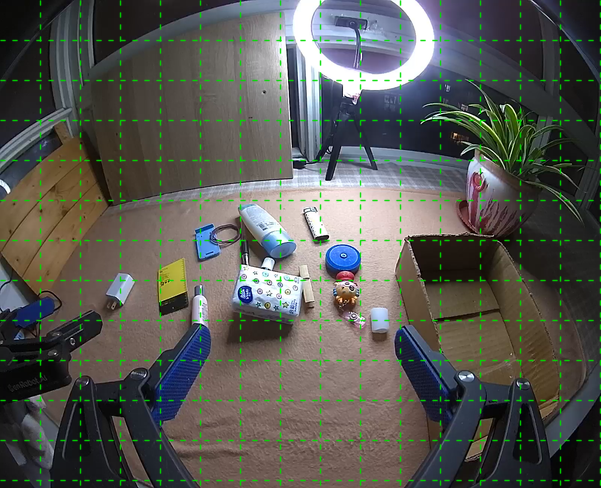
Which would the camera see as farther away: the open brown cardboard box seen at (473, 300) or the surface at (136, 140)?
surface at (136, 140)

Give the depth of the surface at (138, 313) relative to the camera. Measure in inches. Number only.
10.7

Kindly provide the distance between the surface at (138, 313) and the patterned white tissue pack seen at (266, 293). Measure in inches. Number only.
8.2

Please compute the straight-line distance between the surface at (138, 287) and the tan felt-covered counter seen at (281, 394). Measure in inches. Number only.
11.0

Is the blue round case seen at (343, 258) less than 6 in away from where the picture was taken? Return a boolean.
false

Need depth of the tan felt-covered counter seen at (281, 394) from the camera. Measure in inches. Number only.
8.1

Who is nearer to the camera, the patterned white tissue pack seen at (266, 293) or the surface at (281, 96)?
patterned white tissue pack seen at (266, 293)

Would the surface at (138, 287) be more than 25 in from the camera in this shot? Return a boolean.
false

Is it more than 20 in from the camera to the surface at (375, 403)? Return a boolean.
false

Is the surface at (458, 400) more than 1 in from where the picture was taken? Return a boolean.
true

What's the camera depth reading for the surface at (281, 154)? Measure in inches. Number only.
18.5

